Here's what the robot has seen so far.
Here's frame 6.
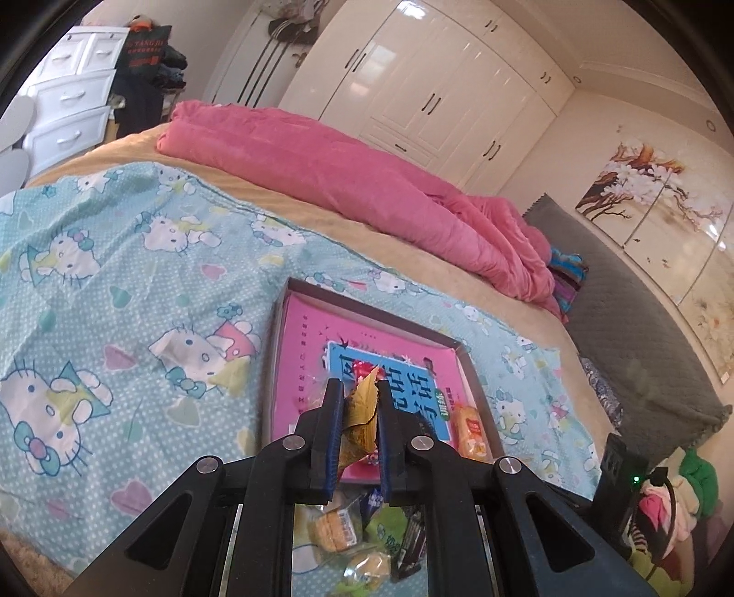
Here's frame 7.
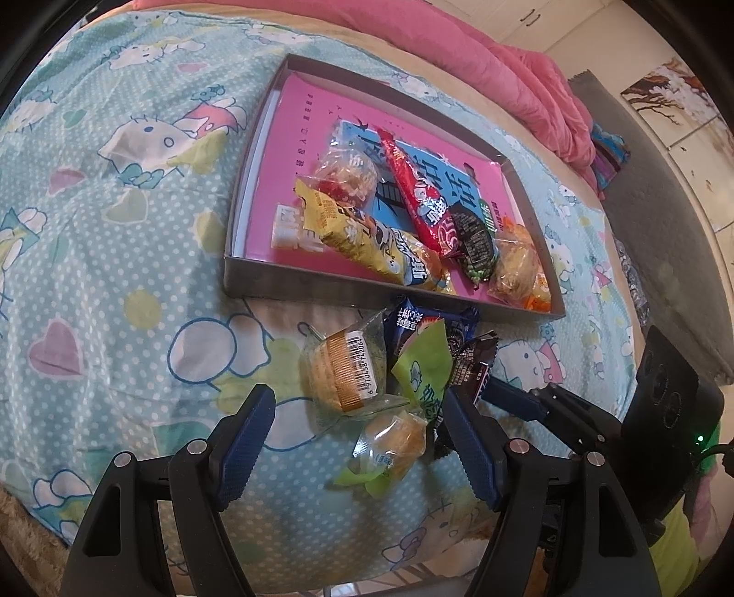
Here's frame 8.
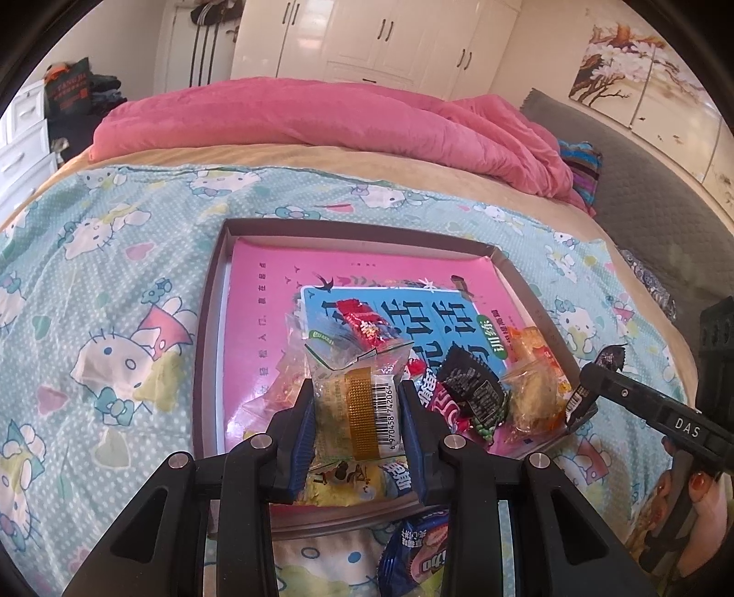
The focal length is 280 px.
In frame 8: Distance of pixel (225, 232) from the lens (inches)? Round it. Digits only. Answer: 8
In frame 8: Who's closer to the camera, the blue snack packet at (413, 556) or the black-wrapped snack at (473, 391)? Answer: blue snack packet
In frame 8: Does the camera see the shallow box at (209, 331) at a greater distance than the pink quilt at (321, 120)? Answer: No
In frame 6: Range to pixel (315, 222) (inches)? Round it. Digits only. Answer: 20
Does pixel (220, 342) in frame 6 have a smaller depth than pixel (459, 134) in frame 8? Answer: Yes
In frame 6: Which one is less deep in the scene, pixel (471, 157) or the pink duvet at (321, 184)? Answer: pink duvet at (321, 184)
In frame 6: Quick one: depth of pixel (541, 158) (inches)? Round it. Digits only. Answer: 85
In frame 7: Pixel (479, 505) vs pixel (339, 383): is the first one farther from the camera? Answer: Yes
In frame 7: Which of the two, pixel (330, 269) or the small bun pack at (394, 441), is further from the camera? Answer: pixel (330, 269)
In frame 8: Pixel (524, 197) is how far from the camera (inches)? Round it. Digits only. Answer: 27
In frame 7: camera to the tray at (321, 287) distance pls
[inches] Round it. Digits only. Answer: 5
